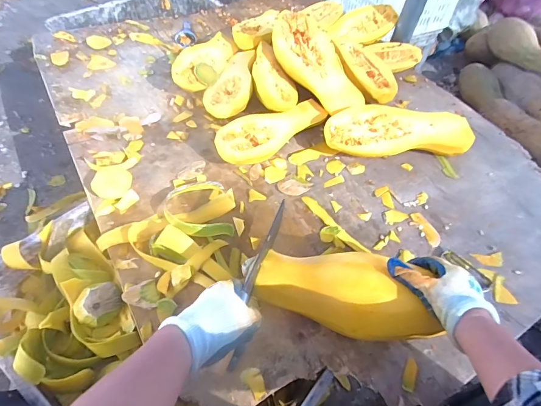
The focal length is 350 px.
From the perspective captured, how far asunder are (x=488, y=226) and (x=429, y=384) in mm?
354

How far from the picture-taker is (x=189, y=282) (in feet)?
1.887

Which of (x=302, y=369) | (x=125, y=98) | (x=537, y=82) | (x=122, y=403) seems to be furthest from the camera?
(x=537, y=82)

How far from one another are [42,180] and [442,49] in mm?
1895

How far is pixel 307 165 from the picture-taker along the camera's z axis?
75.9cm

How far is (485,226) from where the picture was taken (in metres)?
0.699

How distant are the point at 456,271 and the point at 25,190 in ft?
3.698

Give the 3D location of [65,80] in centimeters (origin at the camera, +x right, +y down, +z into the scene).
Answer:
(-51.1, -30.6, 87.8)

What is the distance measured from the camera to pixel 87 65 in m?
0.929

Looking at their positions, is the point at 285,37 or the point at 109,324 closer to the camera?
the point at 109,324

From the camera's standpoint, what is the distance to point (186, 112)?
0.843 metres

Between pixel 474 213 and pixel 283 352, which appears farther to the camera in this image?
pixel 474 213

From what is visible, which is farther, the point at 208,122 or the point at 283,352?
the point at 208,122

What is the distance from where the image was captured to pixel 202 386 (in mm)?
485

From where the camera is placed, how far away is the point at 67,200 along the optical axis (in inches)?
39.03

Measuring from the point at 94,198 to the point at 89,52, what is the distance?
1.773ft

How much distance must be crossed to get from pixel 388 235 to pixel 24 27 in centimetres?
186.4

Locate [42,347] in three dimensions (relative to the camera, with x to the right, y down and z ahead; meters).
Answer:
(-0.337, 0.214, 0.522)

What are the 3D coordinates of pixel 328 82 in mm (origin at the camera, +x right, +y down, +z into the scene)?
(140, -291, 842)

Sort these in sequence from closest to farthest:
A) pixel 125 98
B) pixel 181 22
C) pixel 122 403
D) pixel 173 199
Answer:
1. pixel 122 403
2. pixel 173 199
3. pixel 125 98
4. pixel 181 22

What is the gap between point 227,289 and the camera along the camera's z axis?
0.417 m

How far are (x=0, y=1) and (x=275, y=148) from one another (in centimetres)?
187.7

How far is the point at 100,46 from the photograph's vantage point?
39.36 inches
